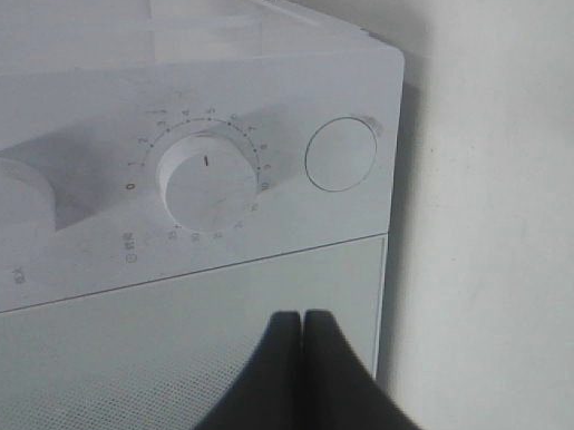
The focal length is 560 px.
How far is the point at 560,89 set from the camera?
0.18 meters

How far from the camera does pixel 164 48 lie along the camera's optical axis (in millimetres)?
227

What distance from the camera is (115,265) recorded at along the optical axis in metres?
0.23

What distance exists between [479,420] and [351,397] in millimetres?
202

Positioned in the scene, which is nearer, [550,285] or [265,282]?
[550,285]

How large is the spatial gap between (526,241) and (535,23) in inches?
3.08

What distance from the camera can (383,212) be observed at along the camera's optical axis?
0.894 feet

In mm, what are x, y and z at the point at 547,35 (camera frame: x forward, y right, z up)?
(186, 87, 60)

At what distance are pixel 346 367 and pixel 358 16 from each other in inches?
10.13

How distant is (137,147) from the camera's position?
0.706ft

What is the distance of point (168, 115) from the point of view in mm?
214

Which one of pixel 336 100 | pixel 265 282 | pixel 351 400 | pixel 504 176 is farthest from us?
pixel 265 282

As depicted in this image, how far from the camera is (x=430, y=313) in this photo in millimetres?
284

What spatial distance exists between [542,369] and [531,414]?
2.3 cm

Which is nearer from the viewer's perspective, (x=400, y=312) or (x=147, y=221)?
(x=147, y=221)

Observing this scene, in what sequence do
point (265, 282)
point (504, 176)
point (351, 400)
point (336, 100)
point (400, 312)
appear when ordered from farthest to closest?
point (400, 312)
point (265, 282)
point (336, 100)
point (504, 176)
point (351, 400)

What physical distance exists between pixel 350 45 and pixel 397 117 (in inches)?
1.52

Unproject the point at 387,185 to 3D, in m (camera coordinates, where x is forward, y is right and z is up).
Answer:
(0.266, 0.048, 0.014)

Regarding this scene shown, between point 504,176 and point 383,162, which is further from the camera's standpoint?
point 383,162

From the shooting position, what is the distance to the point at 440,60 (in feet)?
0.80

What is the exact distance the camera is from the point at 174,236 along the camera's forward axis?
9.36 inches

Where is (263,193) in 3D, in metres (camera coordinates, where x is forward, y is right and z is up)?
(0.243, -0.010, 0.010)

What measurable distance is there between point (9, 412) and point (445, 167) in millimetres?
221
